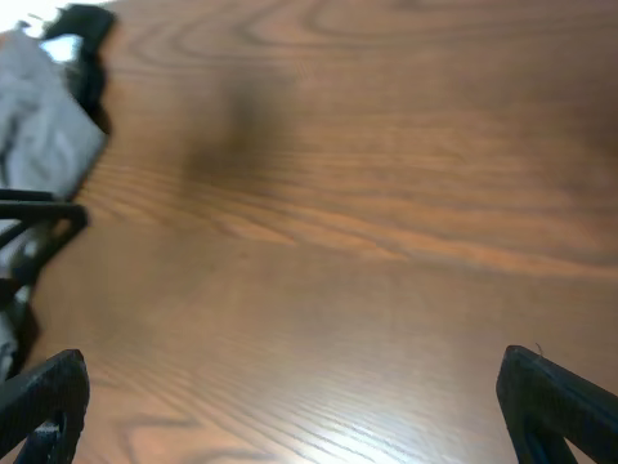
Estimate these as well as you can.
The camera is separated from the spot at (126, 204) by 0.509 meters.
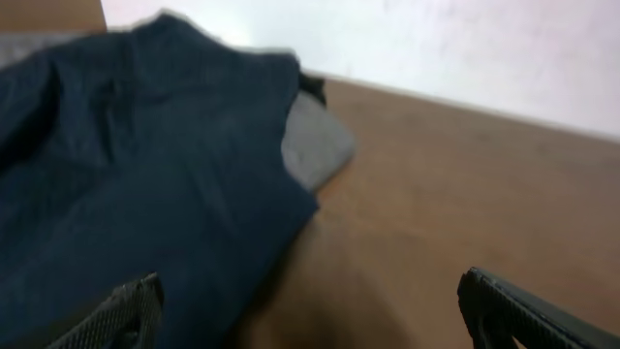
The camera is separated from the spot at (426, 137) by 0.460 meters.
